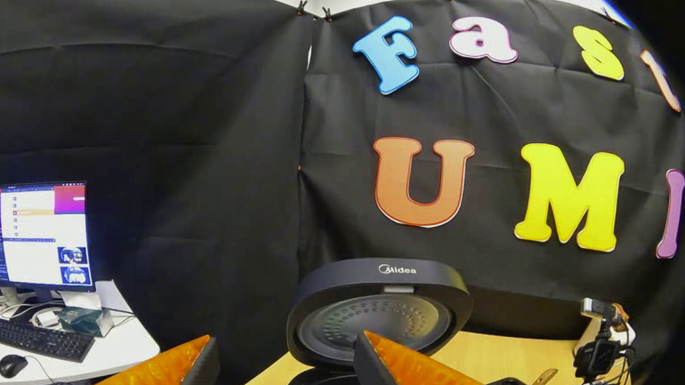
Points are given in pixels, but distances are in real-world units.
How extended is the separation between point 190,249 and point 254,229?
240 millimetres

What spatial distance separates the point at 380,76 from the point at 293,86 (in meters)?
0.34

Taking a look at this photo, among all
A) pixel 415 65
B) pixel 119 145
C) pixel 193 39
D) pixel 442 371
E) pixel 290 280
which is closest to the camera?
pixel 442 371

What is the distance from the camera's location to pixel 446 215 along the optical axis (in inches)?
30.64

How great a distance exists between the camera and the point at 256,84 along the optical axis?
91.9cm

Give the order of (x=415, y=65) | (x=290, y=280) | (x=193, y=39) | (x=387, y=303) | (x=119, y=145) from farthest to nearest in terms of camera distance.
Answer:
(x=290, y=280)
(x=415, y=65)
(x=193, y=39)
(x=119, y=145)
(x=387, y=303)

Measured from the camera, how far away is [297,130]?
3.466 feet

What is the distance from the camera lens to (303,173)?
3.419 feet

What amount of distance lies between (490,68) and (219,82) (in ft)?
2.85

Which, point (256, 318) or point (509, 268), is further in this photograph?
point (256, 318)

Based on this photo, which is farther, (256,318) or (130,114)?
(256,318)

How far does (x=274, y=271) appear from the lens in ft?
3.25

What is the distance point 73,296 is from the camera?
14.43 inches

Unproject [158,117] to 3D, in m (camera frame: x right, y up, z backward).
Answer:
(-0.529, 0.272, -0.683)

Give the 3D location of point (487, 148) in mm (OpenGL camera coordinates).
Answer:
(421, 151, -725)

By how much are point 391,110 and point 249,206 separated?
618 mm

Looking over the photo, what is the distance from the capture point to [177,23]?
63.6cm

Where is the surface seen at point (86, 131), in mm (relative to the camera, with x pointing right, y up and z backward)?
(-677, 222, -516)

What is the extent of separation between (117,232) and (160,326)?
1.315 ft

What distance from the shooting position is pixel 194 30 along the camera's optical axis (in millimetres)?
692

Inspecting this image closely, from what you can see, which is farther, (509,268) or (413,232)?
(413,232)

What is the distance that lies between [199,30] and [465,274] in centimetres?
118.1

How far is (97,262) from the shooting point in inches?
23.14
